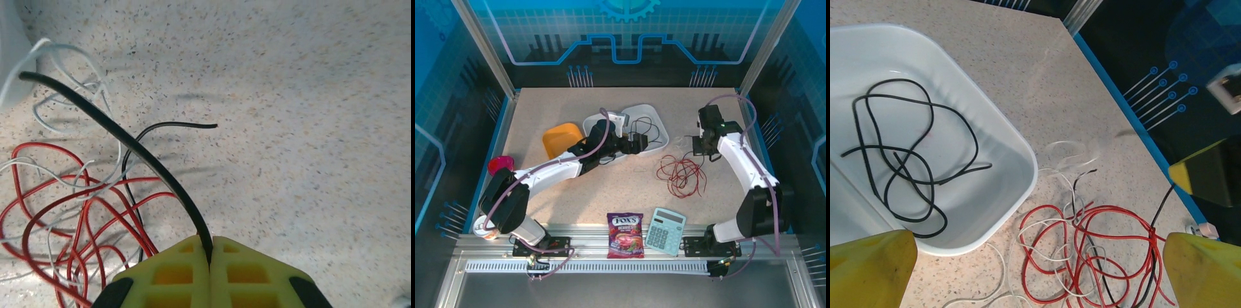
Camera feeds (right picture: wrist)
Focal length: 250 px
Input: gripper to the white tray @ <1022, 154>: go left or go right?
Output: Left
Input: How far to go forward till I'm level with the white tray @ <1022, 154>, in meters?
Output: Roughly 0.195 m
